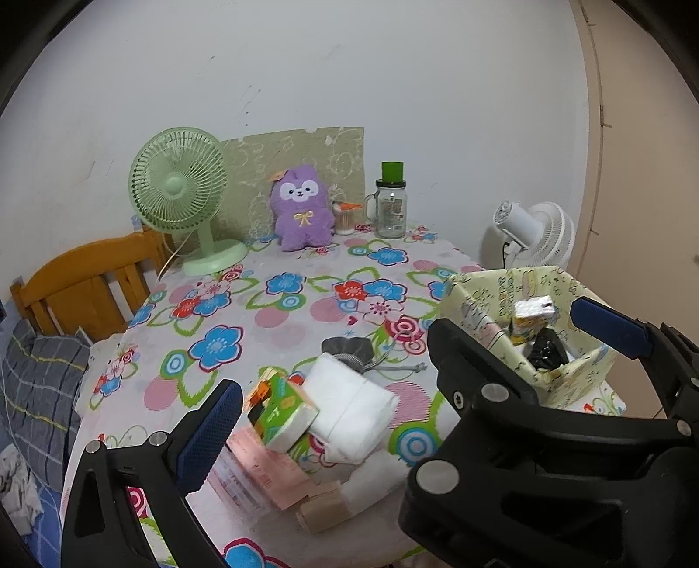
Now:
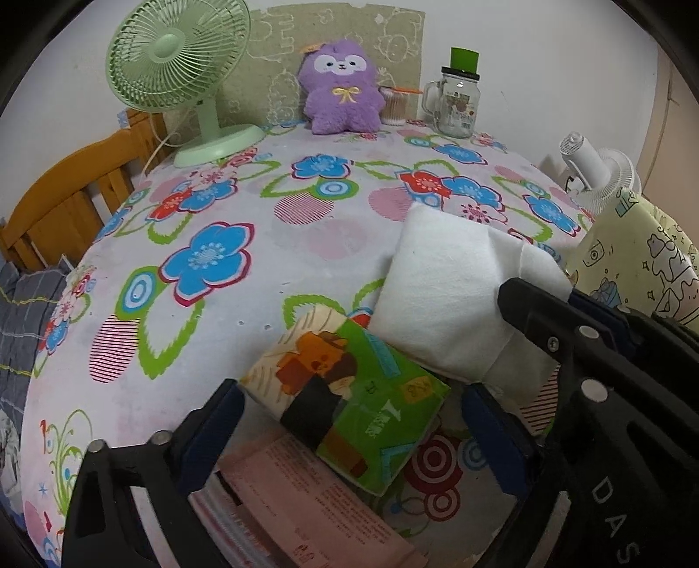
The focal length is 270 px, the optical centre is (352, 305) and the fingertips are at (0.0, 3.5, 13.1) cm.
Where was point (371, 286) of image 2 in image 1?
[303, 361]
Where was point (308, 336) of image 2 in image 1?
[261, 382]
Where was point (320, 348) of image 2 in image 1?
[264, 387]
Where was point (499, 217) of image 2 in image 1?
[397, 308]
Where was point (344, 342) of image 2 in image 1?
[270, 384]
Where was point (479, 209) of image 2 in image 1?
[384, 304]
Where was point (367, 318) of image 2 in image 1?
[299, 377]
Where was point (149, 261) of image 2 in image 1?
[179, 346]
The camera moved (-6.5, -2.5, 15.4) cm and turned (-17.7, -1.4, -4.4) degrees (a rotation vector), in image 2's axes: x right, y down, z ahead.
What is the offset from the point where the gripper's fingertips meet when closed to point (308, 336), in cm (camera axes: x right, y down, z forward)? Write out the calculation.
Match in image 1: (261, 382)
Lens distortion: too large to triangulate
Depth ≈ 11.5 cm
Right of the camera = (x - centre x) · depth / focal length = (308 - 352) · 11.5 / 270 = -1.9 cm
Down from the camera = (y - centre y) · depth / focal length = (336 - 305) · 11.5 / 270 = 1.3 cm
Offset = (right, down, depth) - fingertips = (-1.9, 1.3, 11.5) - (0.0, 3.5, 13.1) = (-1.9, -2.2, -1.6) cm
Between the fingers? no
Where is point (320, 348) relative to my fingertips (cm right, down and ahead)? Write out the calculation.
Match in image 1: (264, 387)
Lens distortion: too large to triangulate
Depth ≈ 11.1 cm
Right of the camera = (x - centre x) · depth / focal length = (320 - 352) · 11.1 / 270 = -1.3 cm
Down from the camera = (y - centre y) · depth / focal length = (348 - 305) · 11.1 / 270 = 1.8 cm
Offset = (right, down, depth) - fingertips = (-1.3, 1.8, 11.1) - (0.0, 3.5, 13.1) = (-1.3, -1.7, -2.0) cm
Between the fingers? no
